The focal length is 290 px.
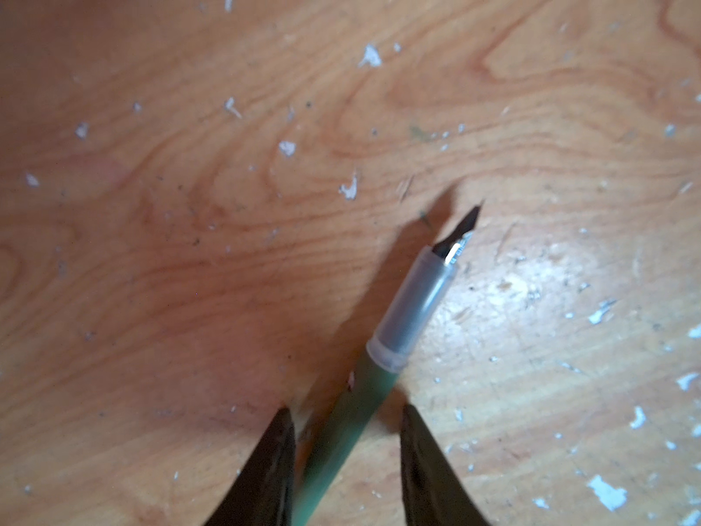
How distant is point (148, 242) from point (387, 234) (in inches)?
2.50

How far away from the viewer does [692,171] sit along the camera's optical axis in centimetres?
7.8

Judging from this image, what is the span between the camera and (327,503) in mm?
111

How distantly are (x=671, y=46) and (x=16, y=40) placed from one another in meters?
0.148

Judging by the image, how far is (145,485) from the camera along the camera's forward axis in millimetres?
104

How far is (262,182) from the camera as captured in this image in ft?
0.240

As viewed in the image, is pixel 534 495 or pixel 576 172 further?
pixel 534 495

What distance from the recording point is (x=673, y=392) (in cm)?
10.1

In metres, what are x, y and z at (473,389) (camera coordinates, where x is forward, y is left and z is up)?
(0.097, -0.039, -0.037)

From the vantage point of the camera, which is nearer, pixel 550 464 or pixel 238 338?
pixel 238 338

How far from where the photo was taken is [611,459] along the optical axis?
110 mm

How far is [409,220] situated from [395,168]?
0.52 inches

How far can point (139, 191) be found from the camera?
0.072m

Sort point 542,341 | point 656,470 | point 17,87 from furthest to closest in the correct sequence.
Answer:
1. point 656,470
2. point 542,341
3. point 17,87

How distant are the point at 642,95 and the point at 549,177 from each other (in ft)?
0.086

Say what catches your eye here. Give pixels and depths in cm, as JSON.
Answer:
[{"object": "dark green pen", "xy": [349, 424], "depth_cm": 8.8}]

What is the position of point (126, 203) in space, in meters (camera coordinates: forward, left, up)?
(0.073, 0.057, 0.014)

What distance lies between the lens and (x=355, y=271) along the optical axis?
0.082 metres
